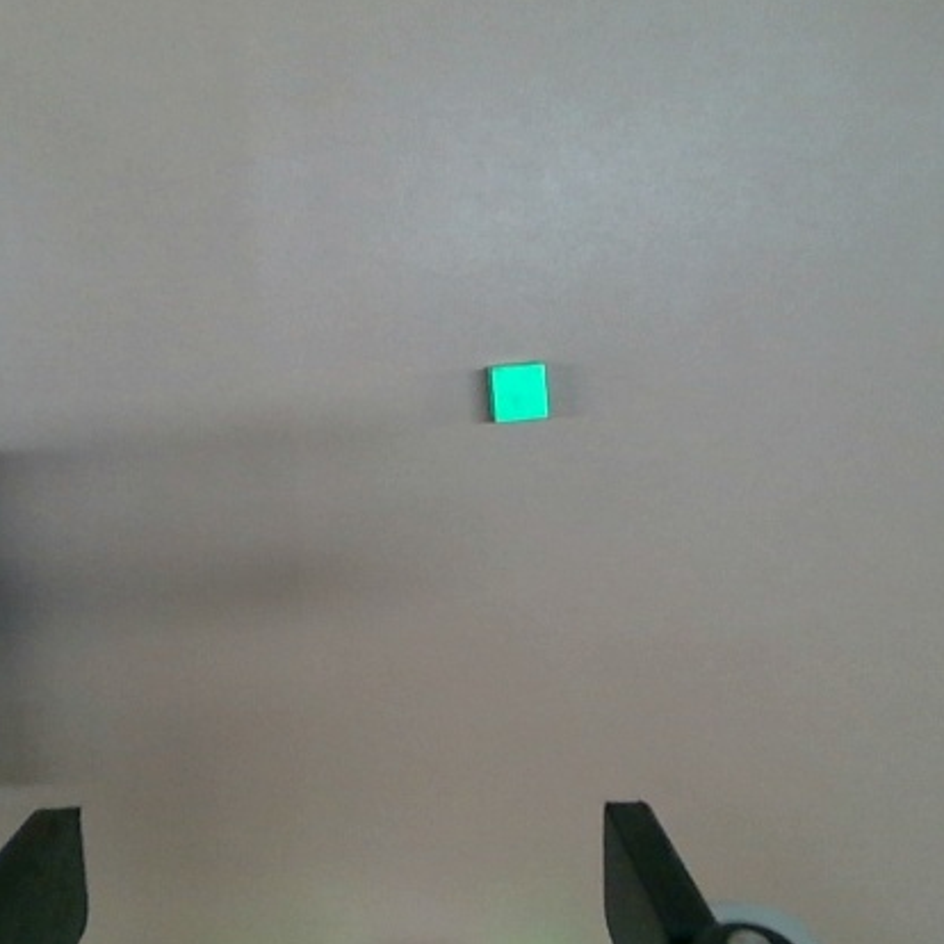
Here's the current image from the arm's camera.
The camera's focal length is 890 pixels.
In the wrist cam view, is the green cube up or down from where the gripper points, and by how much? 8.7 cm up
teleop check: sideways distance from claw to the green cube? 9.0 cm right
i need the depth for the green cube Around 58.1 cm
